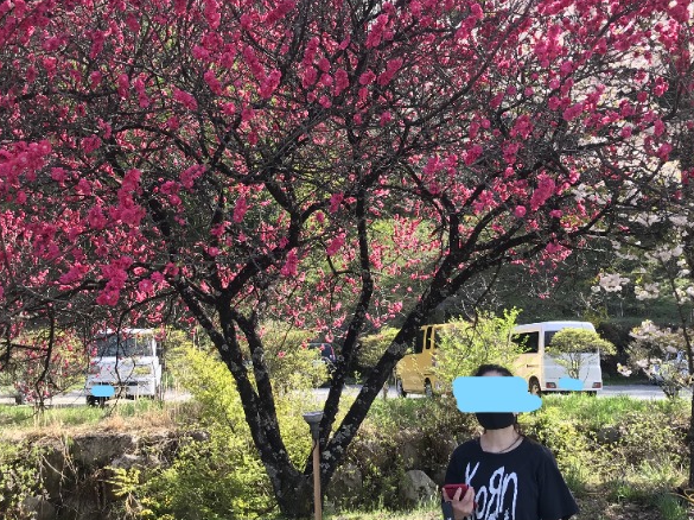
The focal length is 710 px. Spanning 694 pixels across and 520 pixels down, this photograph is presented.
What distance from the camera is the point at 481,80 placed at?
4.58 meters

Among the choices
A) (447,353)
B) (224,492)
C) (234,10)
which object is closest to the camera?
(234,10)

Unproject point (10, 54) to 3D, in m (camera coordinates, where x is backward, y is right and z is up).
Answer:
(-3.47, -1.67, 1.02)

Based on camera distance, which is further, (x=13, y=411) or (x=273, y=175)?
(x=13, y=411)

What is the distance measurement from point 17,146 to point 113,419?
580 cm

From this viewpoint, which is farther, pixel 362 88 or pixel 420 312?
pixel 420 312

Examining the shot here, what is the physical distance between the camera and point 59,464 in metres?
7.77

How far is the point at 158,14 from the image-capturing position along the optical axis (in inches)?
151

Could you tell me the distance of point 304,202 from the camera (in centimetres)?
494

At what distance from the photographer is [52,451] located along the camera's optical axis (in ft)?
25.5

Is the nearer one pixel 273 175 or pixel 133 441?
pixel 273 175

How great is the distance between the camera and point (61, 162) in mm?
4253

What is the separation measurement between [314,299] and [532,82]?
330 cm

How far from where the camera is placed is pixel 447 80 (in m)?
4.01

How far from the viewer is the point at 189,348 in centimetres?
777

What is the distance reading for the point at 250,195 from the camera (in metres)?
5.99

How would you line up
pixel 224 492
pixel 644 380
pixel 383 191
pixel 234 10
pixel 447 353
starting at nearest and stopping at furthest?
1. pixel 234 10
2. pixel 383 191
3. pixel 224 492
4. pixel 447 353
5. pixel 644 380

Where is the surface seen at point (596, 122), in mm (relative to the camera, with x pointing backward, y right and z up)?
(-4385, 1517, 837)

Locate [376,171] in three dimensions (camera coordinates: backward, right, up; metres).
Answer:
(-4.35, 0.18, 0.54)

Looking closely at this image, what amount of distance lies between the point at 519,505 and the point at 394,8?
9.44 ft

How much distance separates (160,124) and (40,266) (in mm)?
1715

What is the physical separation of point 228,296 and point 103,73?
6.22 ft

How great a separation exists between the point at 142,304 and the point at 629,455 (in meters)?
5.61
